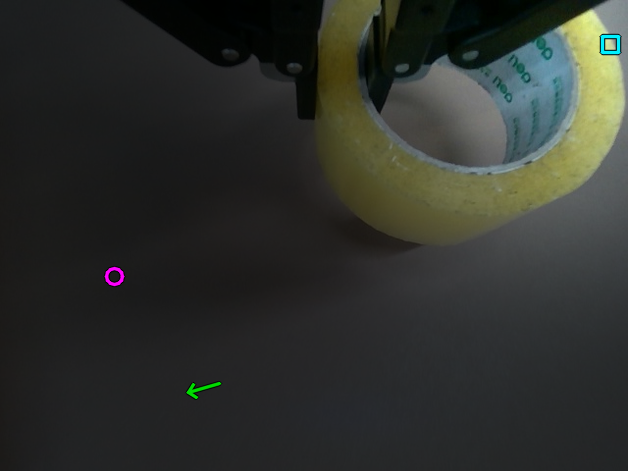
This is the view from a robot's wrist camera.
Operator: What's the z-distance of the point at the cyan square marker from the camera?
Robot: It's roughly 12.9 centimetres from the lens.
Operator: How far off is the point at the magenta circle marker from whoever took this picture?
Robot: I'd estimate 21.0 centimetres.
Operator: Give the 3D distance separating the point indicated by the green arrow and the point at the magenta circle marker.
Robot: Close to 7.6 centimetres.
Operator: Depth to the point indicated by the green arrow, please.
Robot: Roughly 19.8 centimetres.
